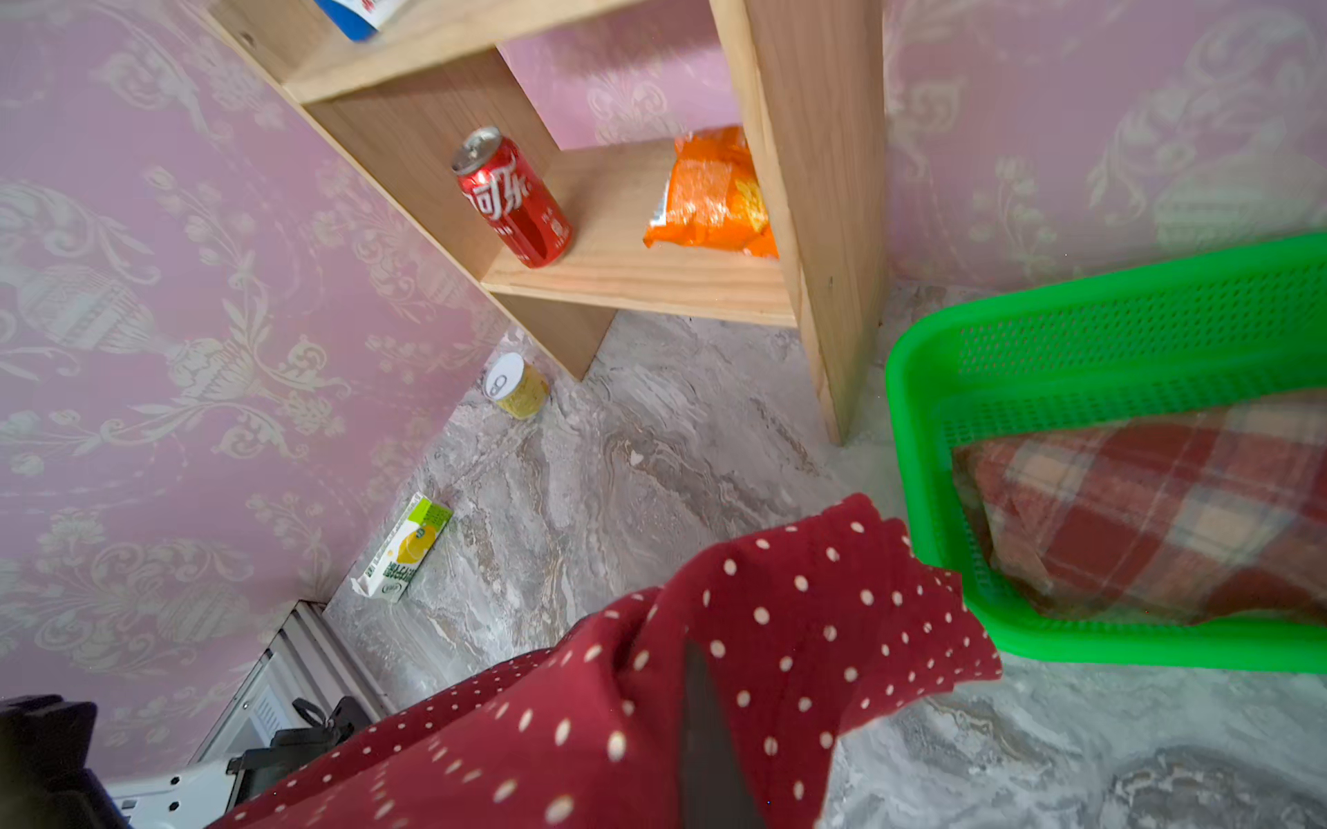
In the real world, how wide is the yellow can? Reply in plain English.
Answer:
For the yellow can, the width is 3.6 in.
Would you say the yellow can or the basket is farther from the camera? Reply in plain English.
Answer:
Of the yellow can and the basket, the more remote from the camera is the yellow can.
